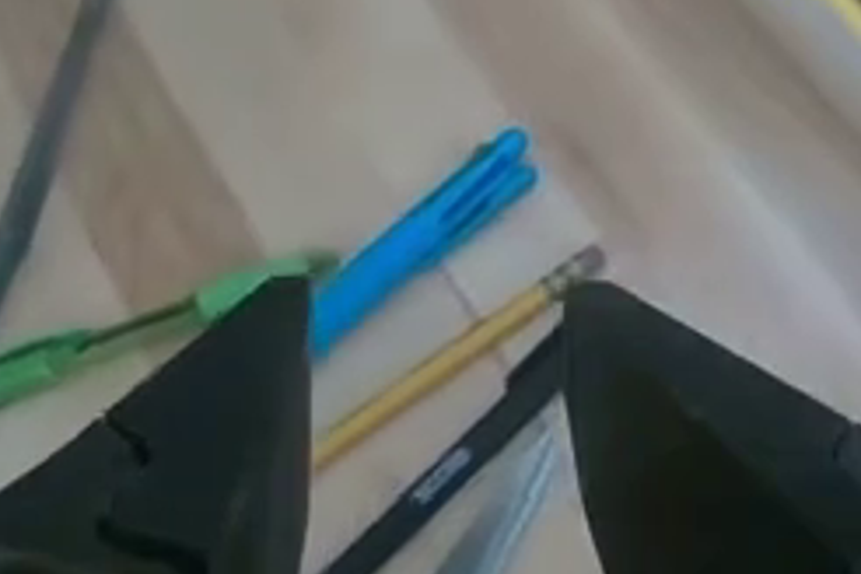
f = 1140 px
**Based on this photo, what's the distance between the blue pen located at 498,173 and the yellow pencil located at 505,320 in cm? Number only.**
4.3

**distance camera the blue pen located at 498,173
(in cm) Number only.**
34.0

